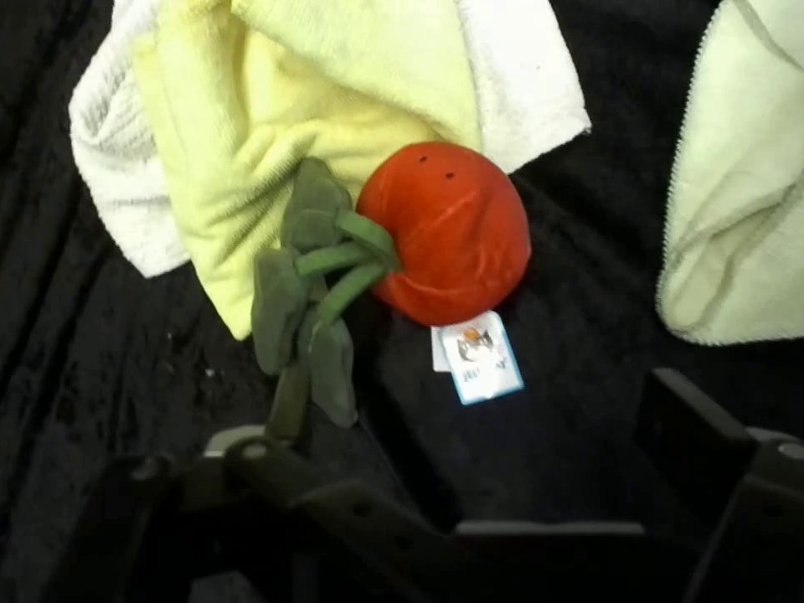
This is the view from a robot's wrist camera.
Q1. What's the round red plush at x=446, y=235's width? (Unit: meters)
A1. Roughly 0.057 meters.

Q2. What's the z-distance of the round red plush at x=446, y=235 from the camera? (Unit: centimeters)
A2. The round red plush at x=446, y=235 sits about 24.7 centimeters away.

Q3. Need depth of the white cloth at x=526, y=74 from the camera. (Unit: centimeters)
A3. 29.3 centimeters from the camera.

